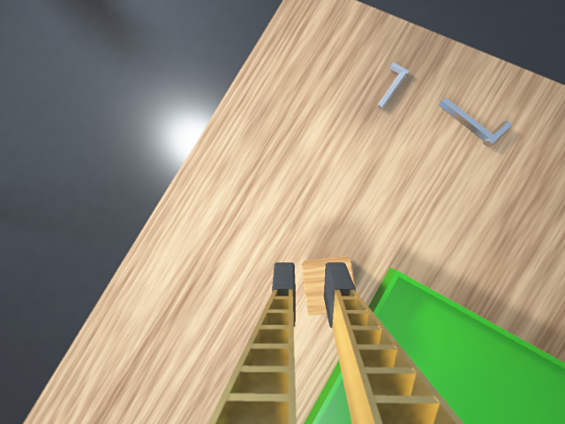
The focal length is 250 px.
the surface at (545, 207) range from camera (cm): 22.1
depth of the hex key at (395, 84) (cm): 24.4
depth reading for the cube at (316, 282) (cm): 20.3
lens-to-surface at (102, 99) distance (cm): 109.7
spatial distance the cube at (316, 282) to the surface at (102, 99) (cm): 132.5
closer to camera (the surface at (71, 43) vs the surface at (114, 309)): surface at (114, 309)
